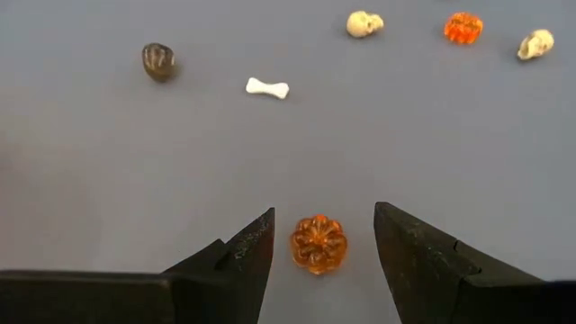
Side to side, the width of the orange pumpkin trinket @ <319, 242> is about 2 cm.
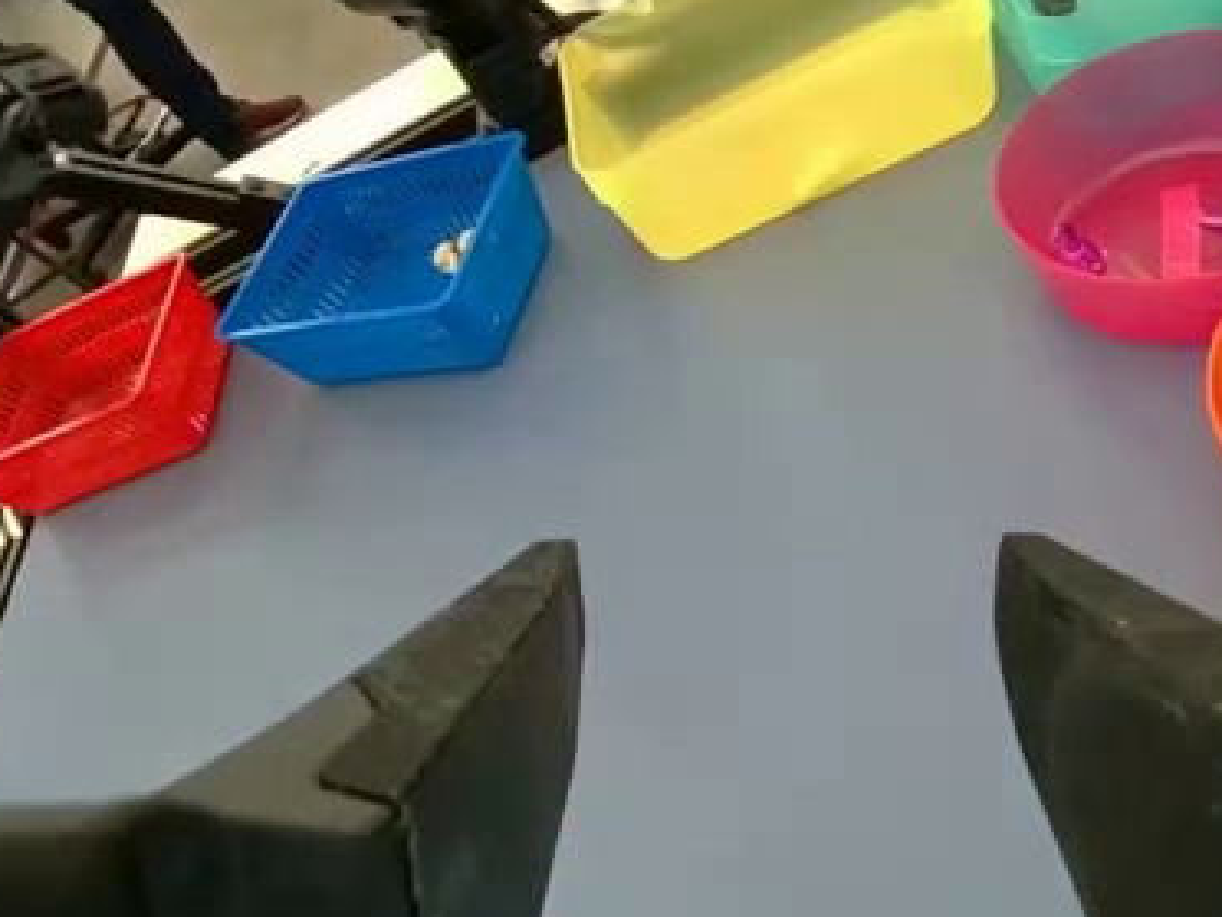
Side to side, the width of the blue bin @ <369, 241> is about 17 cm.
